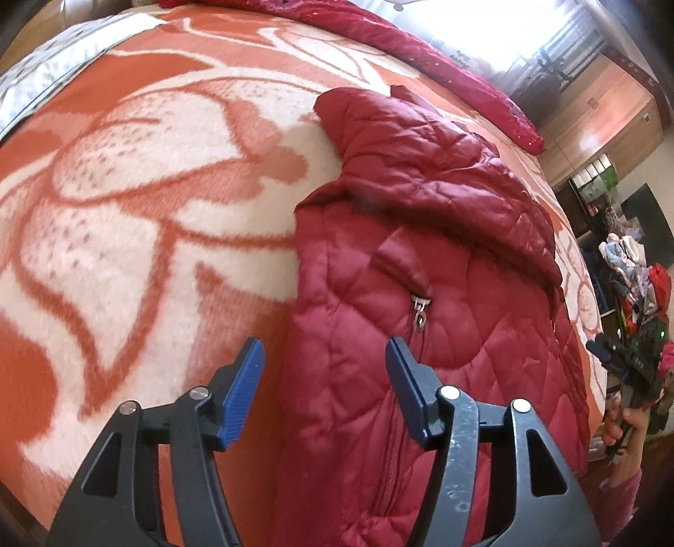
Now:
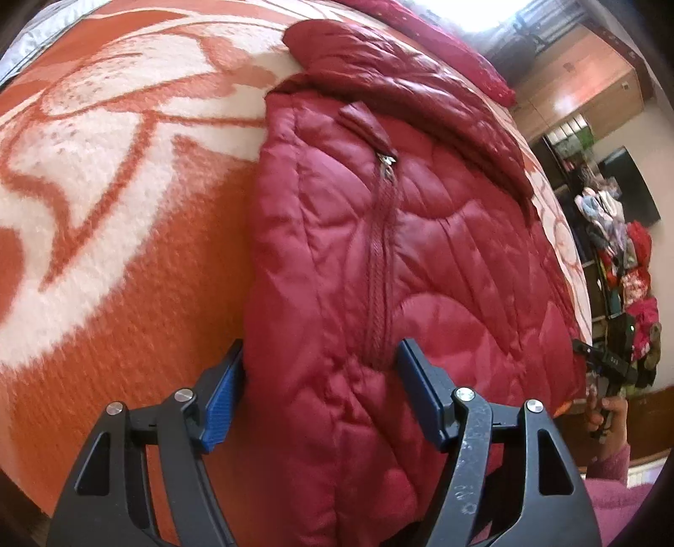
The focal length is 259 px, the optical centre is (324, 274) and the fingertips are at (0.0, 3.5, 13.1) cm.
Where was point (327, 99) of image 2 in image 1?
[362, 218]
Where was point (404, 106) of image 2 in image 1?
[444, 219]
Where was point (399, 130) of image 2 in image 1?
[436, 253]
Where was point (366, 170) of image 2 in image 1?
[399, 328]
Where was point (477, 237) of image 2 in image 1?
[498, 369]
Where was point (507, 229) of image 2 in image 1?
[530, 338]
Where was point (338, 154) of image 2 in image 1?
[372, 314]
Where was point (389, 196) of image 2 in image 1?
[418, 354]
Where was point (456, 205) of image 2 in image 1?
[483, 339]
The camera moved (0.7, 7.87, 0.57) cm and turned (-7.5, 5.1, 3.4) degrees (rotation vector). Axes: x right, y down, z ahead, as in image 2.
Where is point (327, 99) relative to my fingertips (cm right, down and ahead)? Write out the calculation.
Same point in image 1: (362, 218)
Lens distortion: too large to triangulate
Depth by eye: about 17.9 cm
Right of the camera: about 0.2 cm
Down from the camera: about -14.5 cm
From the fingertips = (right, down, depth) - fingertips = (0.2, -14.5, 17.9) - (0.0, 3.5, 13.1) = (0.2, -18.0, 4.8) cm
Between the fingers? no
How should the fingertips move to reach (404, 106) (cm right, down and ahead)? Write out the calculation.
Same point in image 1: (444, 219)
Lens distortion: too large to triangulate
Depth by eye: about 19.5 cm
Right of the camera: about 7.5 cm
Down from the camera: about -15.6 cm
From the fingertips = (right, down, depth) - fingertips = (7.5, -15.6, 19.5) - (0.0, 3.5, 13.1) = (7.5, -19.1, 6.4) cm
Between the fingers? no
